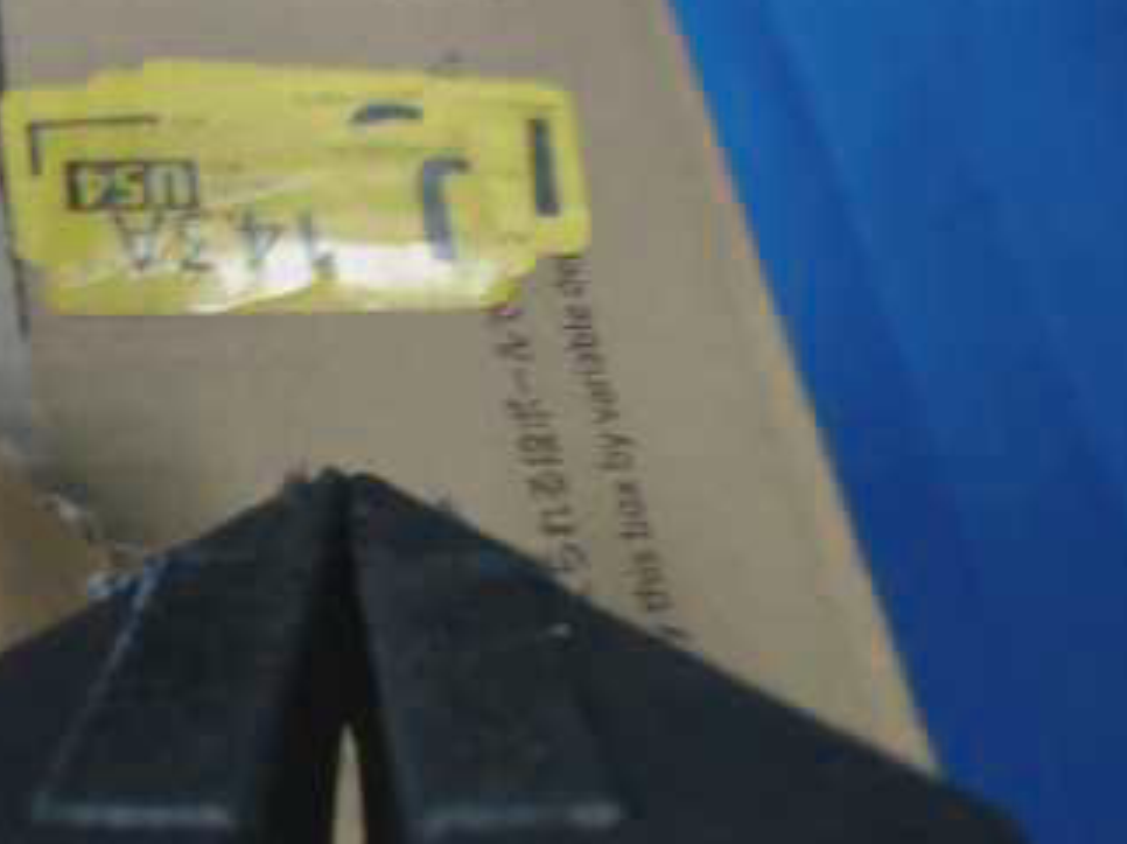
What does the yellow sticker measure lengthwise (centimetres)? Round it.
6 cm
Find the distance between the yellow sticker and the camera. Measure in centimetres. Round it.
24 cm
